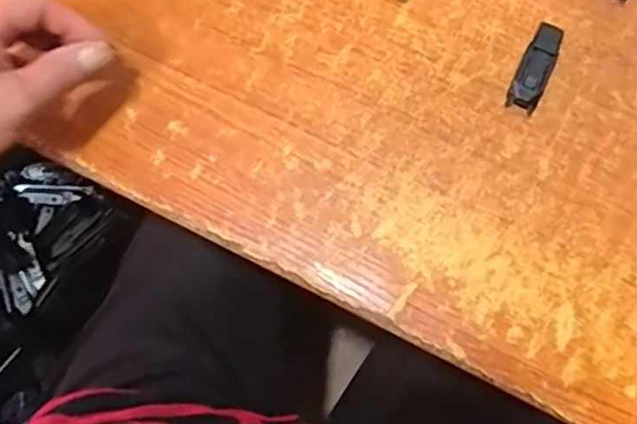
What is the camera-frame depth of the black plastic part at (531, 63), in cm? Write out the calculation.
Edges: (554, 25), (519, 109)
Real span across the view ~ 6.2 cm
Span in the image = sqrt((554 - 519)**2 + (109 - 25)**2) = 91 px
Focal length ~ 660 px
Depth = focal length * real span / span in the image = 660 * 6.2 / 91 = 45.0 cm
